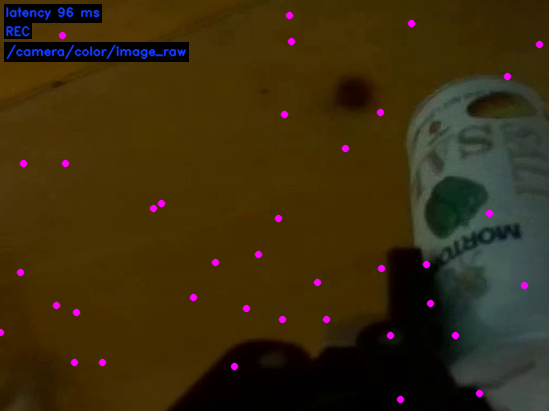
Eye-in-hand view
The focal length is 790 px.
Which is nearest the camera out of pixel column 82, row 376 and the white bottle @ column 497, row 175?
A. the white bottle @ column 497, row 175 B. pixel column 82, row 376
A. the white bottle @ column 497, row 175
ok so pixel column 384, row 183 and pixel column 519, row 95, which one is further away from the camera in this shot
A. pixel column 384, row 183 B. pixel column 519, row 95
A. pixel column 384, row 183
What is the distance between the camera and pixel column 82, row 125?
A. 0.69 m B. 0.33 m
B. 0.33 m
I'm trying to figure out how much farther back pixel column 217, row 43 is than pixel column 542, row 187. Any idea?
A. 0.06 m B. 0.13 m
B. 0.13 m
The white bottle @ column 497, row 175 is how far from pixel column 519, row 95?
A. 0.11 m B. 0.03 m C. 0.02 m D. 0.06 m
B. 0.03 m
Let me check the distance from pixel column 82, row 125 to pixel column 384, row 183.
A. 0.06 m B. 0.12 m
B. 0.12 m
